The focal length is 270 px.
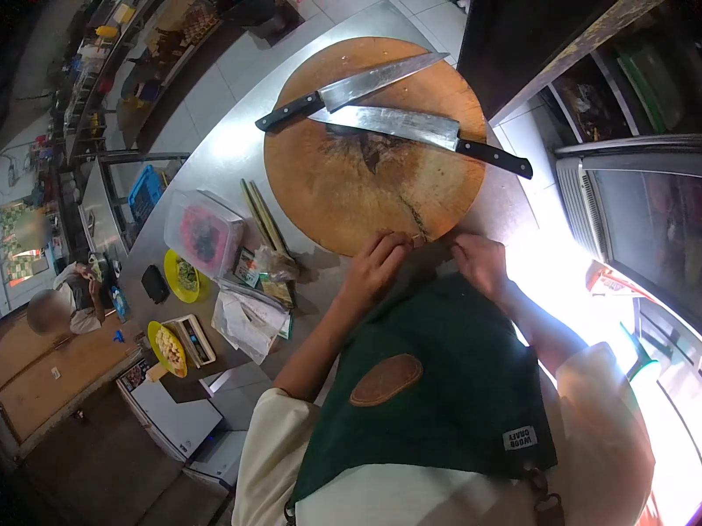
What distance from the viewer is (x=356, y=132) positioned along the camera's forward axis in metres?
0.407

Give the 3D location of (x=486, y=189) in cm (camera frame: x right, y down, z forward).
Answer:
(25.3, -14.0, 44.7)

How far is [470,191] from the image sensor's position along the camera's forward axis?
382mm

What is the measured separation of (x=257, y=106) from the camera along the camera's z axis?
53.4 centimetres

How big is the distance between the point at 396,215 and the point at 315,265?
0.233 meters

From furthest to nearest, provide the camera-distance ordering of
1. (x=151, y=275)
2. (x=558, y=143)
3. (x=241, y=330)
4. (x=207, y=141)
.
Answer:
(x=558, y=143)
(x=151, y=275)
(x=241, y=330)
(x=207, y=141)

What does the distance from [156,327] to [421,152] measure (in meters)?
0.924

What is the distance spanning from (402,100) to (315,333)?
1.330 ft

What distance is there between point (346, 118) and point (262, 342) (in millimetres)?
579

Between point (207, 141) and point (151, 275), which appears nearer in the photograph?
point (207, 141)

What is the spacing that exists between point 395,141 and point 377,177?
0.218 feet

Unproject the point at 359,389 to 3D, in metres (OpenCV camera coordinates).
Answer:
(0.008, 0.137, 0.269)

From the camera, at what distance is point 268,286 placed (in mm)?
633

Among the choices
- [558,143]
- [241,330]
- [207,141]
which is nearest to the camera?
[207,141]

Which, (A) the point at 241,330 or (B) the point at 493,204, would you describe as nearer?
(B) the point at 493,204

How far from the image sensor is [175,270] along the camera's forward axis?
713mm

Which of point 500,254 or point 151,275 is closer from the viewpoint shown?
point 500,254

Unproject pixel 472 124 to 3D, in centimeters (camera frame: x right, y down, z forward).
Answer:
(18.9, -21.9, 34.9)

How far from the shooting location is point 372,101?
381 millimetres

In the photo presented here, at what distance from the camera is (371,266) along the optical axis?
379 mm

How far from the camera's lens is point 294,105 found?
1.305ft

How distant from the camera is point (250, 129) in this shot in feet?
1.827

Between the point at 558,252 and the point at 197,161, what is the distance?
5.897 feet
